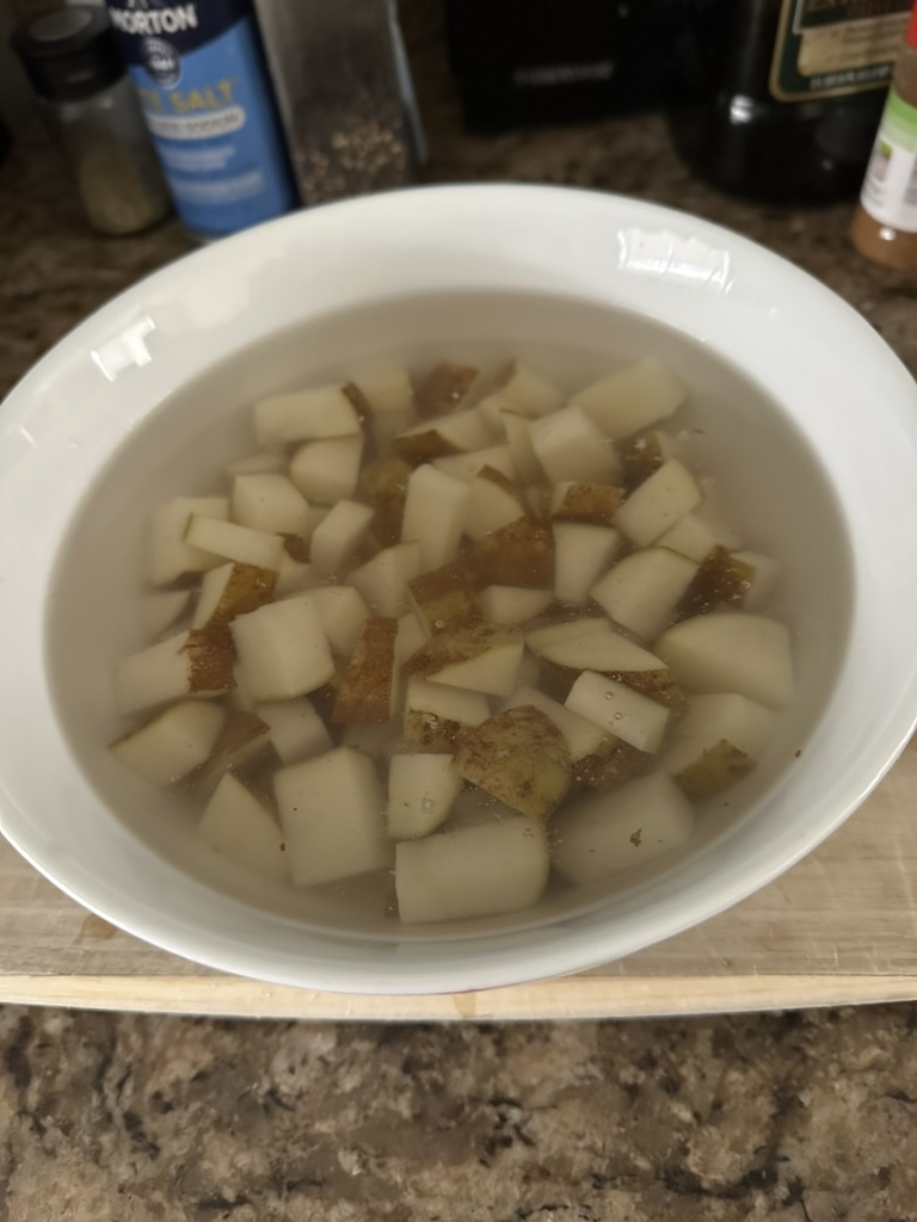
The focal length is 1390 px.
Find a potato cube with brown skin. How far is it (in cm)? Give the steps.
Pixel: (471, 871)
Edges: (397, 889), (548, 855)
Size in the image = √((548 − 397)² + (889 − 855)²) = 155 px
Real size ≈ 3.7 cm
Depth = focal length × real size ÷ size in the image = 1390 × 3.7 ÷ 155 = 33.2 cm
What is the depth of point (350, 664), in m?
0.37
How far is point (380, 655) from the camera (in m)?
0.37
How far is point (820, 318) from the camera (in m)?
0.39
